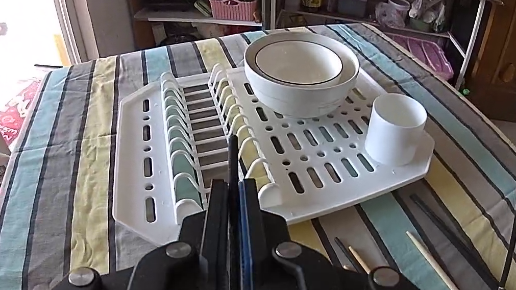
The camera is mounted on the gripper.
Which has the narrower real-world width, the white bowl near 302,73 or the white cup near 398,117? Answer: the white cup
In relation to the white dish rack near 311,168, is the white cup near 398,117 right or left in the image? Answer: right
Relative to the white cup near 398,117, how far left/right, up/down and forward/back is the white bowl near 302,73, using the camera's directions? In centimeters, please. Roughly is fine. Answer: 10 centimetres to the left, 6 centimetres up, 9 centimetres forward
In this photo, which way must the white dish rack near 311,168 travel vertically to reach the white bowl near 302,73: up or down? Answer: up
